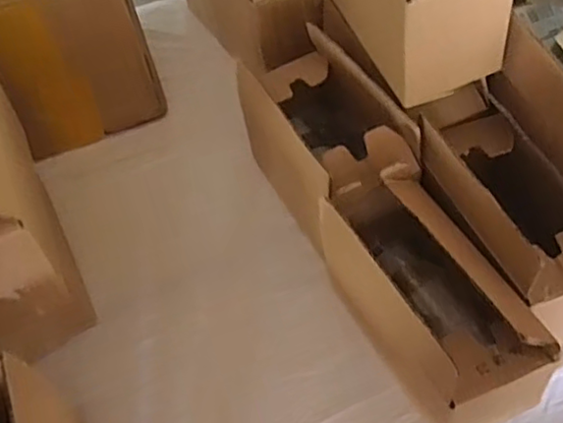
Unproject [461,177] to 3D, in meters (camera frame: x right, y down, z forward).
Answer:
(0.143, -0.027, 0.493)

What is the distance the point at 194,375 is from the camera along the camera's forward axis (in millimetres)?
598

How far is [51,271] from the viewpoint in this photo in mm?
473

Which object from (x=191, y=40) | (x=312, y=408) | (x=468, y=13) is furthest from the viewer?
(x=191, y=40)

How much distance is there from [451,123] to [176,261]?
0.30 metres

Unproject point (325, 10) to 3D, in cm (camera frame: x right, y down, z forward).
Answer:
(4.6, -20.5, 63.4)

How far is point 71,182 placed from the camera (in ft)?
2.40

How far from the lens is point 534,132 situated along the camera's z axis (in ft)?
1.71

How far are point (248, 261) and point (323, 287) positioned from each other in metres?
0.08

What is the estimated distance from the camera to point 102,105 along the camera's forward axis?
724 millimetres

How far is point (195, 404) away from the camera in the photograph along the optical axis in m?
0.58

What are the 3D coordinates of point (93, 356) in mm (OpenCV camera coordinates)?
(-162, 125, 611)

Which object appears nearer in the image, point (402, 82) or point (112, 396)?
point (402, 82)

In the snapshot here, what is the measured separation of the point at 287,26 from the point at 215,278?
0.879 feet

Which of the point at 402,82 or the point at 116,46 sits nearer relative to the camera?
the point at 402,82

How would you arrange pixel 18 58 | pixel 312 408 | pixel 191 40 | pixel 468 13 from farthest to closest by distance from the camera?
pixel 191 40 > pixel 18 58 > pixel 312 408 > pixel 468 13

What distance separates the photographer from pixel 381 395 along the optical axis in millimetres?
558

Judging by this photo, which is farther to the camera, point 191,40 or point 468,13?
point 191,40

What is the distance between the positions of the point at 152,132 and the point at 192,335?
0.26m

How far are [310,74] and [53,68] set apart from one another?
262 millimetres

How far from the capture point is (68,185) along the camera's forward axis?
0.73 m

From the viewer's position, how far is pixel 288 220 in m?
0.66

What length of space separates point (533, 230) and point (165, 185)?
389mm
